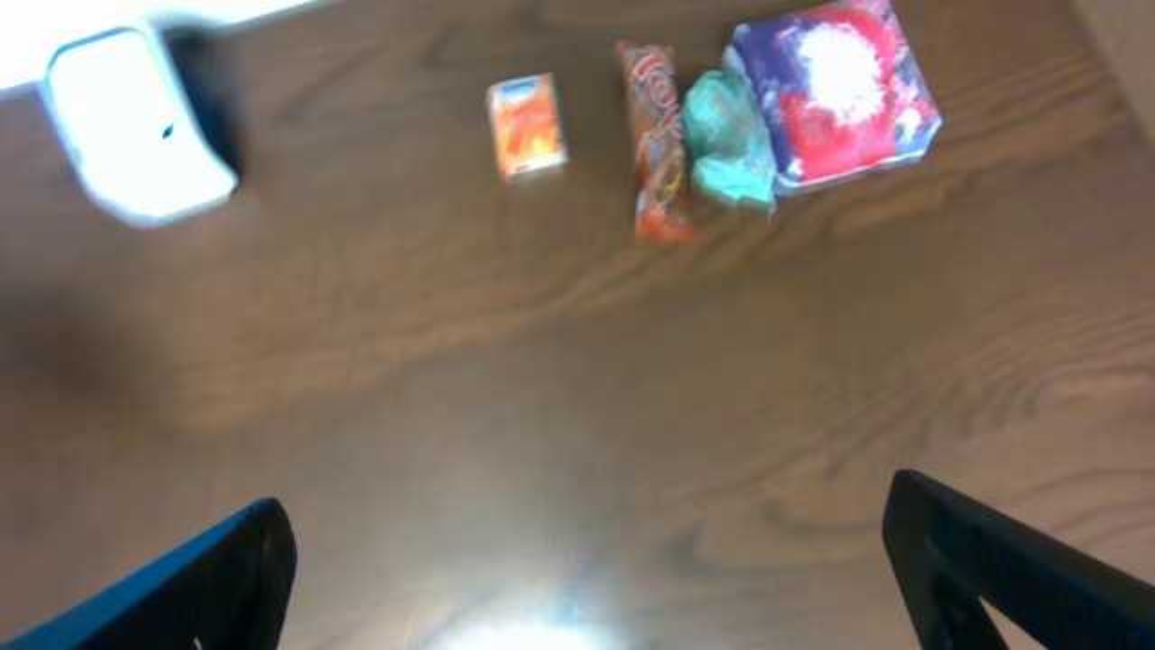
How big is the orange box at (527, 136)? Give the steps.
Actual size ≈ 7.5 cm
Edge pixels: (516, 80), (534, 169)
Size in the image = √((534 − 516)² + (169 − 80)²) = 91 px
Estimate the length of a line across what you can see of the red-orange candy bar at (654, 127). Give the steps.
Actual size ≈ 16.6 cm
Edge pixels: (646, 45), (666, 241)
Size in the image = √((666 − 646)² + (241 − 45)²) = 197 px
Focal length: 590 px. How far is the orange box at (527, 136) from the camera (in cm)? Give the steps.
Depth = focal length × actual size ÷ size in the image = 590 × 7.5 ÷ 91 = 48.6 cm
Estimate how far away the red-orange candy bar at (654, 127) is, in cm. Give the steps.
Depth = focal length × actual size ÷ size in the image = 590 × 16.6 ÷ 197 = 49.7 cm
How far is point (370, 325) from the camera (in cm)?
47.5
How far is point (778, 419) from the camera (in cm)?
44.7
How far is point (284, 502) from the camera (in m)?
0.451
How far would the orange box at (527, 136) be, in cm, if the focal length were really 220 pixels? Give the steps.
Depth = focal length × actual size ÷ size in the image = 220 × 7.5 ÷ 91 = 18.1 cm
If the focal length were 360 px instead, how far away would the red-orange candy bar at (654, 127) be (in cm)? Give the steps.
Depth = focal length × actual size ÷ size in the image = 360 × 16.6 ÷ 197 = 30.3 cm
